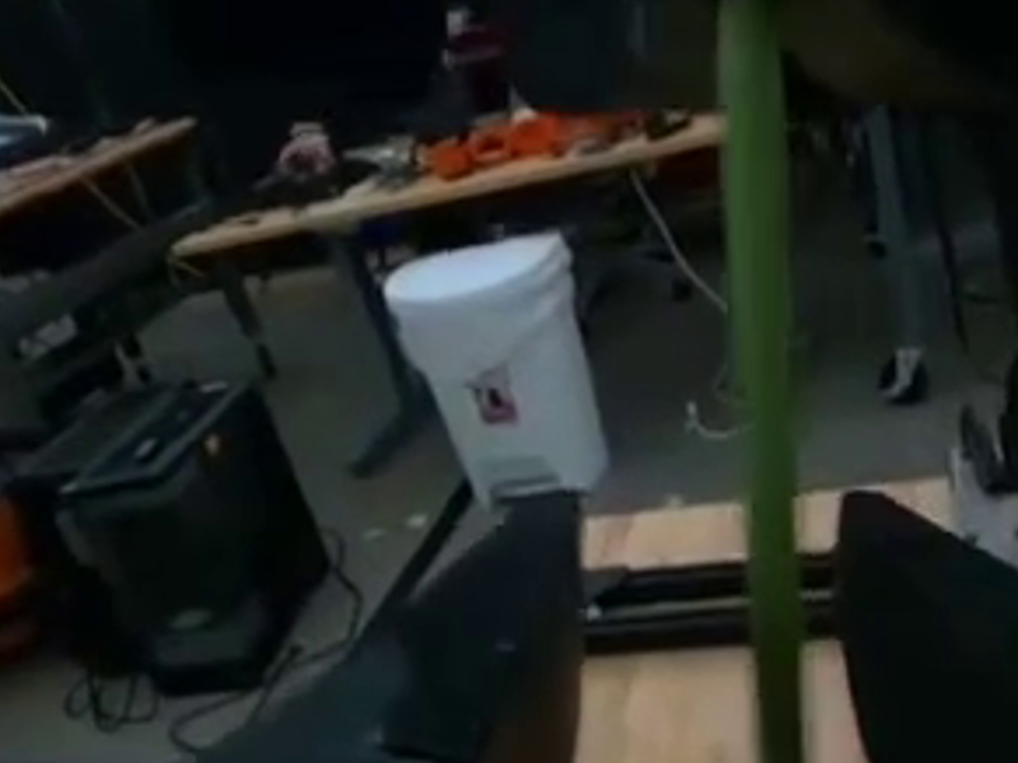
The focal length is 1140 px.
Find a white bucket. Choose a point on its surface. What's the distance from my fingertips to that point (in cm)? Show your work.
Where the fingertips would meet: pixel (728, 551), depth ~ 11.0 cm
White bucket: pixel (488, 295), depth ~ 254.3 cm
Ahead = object depth - fingertip depth = 254.3 - 11.0 = 243.3 cm
Right of the fingertips ~ -31.2 cm
Down from the fingertips ~ -14.8 cm
Straight-line distance = sqrt(ahead**2 + right**2 + down**2) = sqrt(243.3**2 + (-31.2)**2 + (-14.8)**2) = 245.7 cm
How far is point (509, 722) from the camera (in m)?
0.067
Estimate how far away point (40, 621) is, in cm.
264.9
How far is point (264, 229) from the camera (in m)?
2.974
